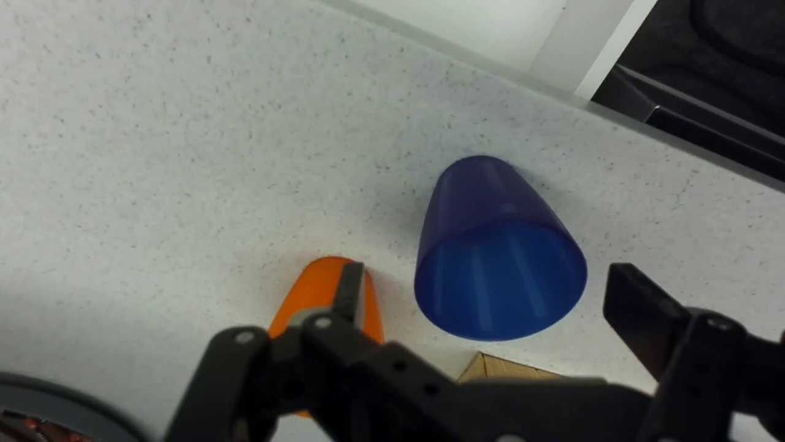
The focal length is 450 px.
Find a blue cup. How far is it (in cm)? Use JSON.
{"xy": [500, 275], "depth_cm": 22.9}
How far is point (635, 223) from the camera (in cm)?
27.6
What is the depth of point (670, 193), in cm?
26.2
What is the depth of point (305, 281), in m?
0.274
